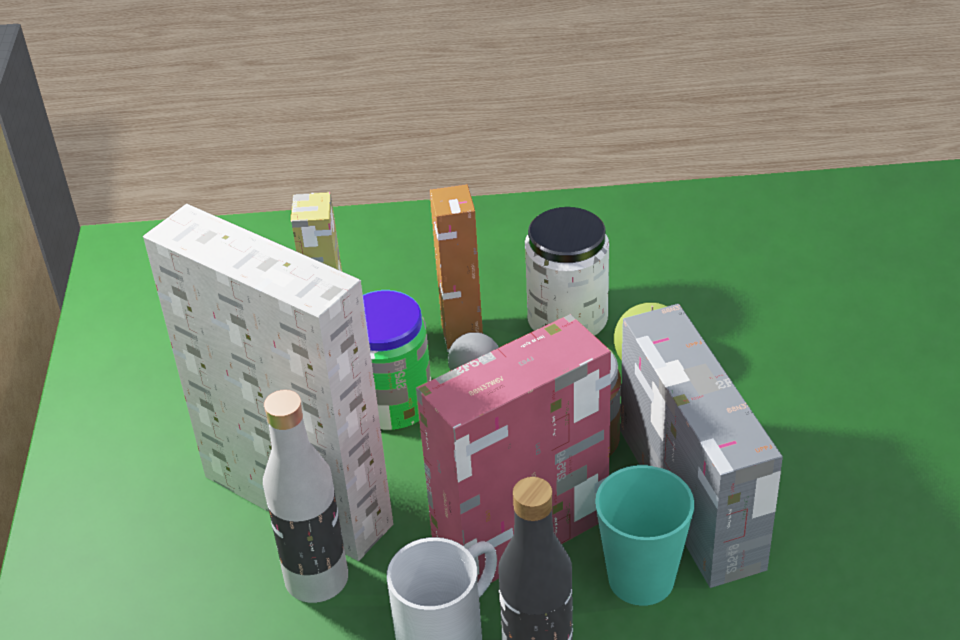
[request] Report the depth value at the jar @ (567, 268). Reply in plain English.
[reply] Seen from the camera, the jar @ (567, 268) lies at a depth of 4.9 ft.
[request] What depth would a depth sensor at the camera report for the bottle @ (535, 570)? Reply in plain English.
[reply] The bottle @ (535, 570) sits 3.8 ft from the camera.
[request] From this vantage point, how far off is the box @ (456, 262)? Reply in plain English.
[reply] The distance from the camera to the box @ (456, 262) is 4.9 ft.
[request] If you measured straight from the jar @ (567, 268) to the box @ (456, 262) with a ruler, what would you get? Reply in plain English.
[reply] Measured point to point, the jar @ (567, 268) and the box @ (456, 262) are 0.4 ft apart.
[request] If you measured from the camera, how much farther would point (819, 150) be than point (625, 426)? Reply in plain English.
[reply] Point (819, 150) sits deeper in the scene than point (625, 426), by 5.2 ft.
